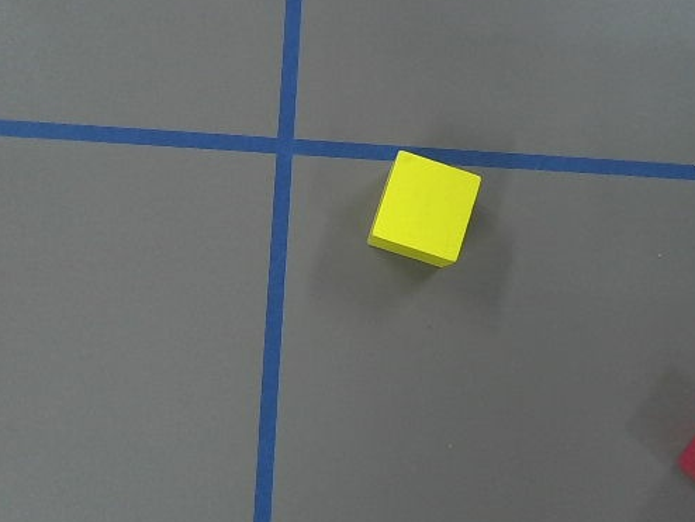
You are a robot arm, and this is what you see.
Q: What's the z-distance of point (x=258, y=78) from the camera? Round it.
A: about 41 cm
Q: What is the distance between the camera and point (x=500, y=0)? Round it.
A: about 41 cm
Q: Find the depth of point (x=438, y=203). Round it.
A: about 36 cm
